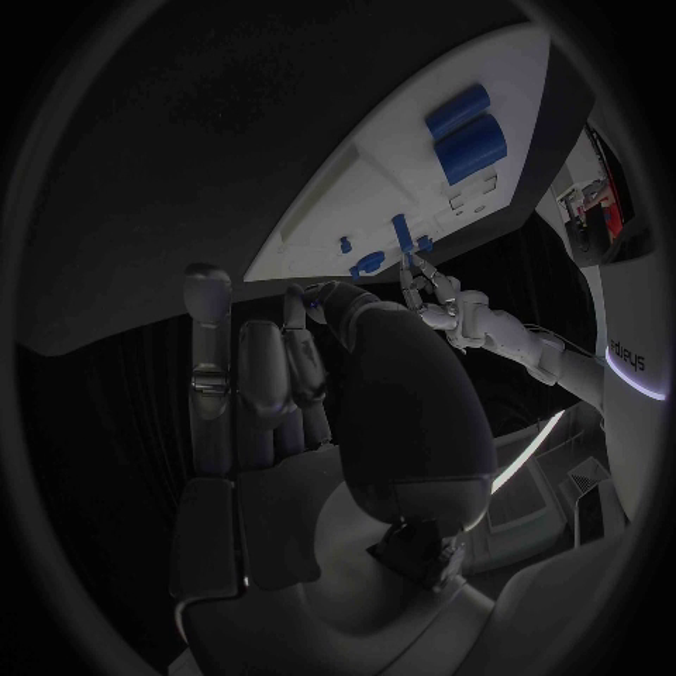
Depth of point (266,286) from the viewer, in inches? Seen from the camera, point (266,286) lies at a depth of 12.8in.
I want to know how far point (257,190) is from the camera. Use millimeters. Relative to the camera, point (257,190) sits at a depth of 126mm.
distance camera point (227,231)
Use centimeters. In this image, the depth of point (227,231) is roughly 15.3cm.
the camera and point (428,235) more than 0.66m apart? No.
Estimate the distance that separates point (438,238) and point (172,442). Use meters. Measured in 3D, the distance from point (438,238) to point (172,442) is 1.321m.
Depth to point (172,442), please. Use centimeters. Point (172,442) sits 73.9cm from the camera.
